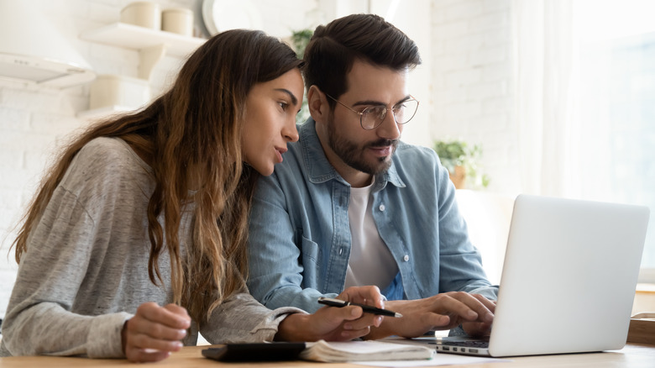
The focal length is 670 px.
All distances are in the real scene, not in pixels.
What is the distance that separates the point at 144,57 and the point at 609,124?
2.33m

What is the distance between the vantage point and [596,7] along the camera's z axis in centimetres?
344

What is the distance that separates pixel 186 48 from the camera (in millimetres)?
3367

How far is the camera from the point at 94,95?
10.3 ft

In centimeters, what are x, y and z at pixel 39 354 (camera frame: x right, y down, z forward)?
(-41, 24, 95)

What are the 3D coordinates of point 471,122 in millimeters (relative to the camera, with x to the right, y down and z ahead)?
(846, -363, 3957)

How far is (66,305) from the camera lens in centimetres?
100

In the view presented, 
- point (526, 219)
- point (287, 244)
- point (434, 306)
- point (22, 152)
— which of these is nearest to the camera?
point (526, 219)

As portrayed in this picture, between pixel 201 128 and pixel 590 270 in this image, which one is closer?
pixel 590 270

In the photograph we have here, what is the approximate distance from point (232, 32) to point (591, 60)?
2.60 m

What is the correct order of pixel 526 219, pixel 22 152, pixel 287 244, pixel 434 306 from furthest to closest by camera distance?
pixel 22 152 > pixel 287 244 > pixel 434 306 > pixel 526 219

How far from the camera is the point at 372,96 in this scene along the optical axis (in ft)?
5.39

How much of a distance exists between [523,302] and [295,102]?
0.66m

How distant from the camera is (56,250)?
1011 mm

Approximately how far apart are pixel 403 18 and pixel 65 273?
11.2 feet

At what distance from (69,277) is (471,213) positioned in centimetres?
178

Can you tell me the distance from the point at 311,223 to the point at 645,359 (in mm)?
758

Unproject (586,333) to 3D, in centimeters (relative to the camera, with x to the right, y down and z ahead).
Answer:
(42, 24, 109)

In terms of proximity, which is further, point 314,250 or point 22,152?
point 22,152

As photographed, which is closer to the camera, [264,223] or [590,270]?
[590,270]

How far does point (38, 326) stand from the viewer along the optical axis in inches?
37.1

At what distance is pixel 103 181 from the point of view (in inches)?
43.4

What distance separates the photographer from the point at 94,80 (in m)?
3.14
